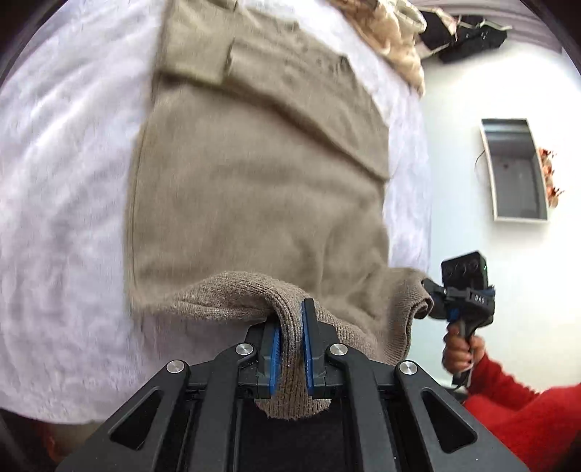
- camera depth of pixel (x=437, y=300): 24 cm
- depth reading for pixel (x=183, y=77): 14 cm
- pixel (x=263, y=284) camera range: 10 cm
